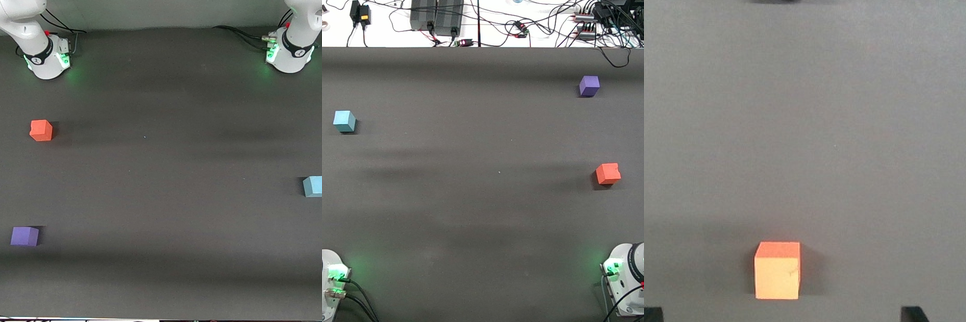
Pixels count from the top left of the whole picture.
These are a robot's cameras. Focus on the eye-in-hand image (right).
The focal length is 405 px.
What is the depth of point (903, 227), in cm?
59.6
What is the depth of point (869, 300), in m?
0.621
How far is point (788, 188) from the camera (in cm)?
59.0
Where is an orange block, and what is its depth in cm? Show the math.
Position in the image: (777, 271)
Endpoints: (777, 242), (777, 299)
Apparent size = 299 - 242 = 57 px
Actual size: about 8.2 cm
Distance = focal length * actual size / apparent size = 405 * 8.2 / 57 = 58.3 cm
